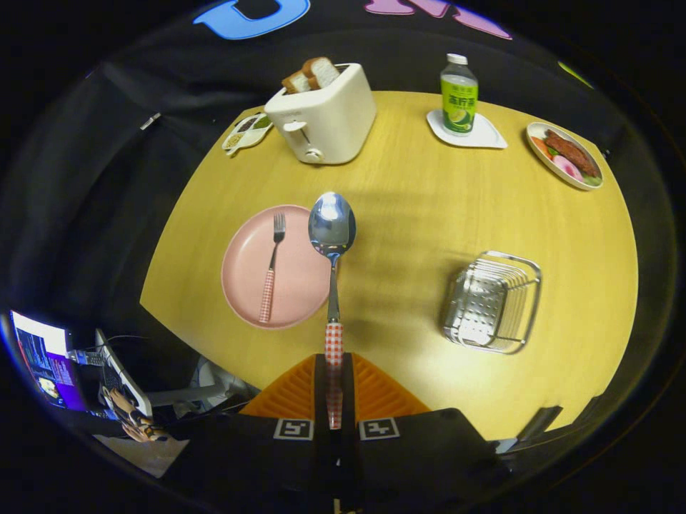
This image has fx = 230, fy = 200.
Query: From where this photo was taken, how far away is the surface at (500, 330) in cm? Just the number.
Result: 24.1
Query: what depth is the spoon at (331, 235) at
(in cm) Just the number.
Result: 18.5
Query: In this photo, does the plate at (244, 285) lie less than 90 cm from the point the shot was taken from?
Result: yes
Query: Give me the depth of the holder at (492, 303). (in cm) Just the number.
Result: 25.5
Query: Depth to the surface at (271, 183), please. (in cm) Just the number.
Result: 44.0
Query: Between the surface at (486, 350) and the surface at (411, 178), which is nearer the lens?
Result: surface at (486, 350)
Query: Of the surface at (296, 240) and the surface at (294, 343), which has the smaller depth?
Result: surface at (294, 343)
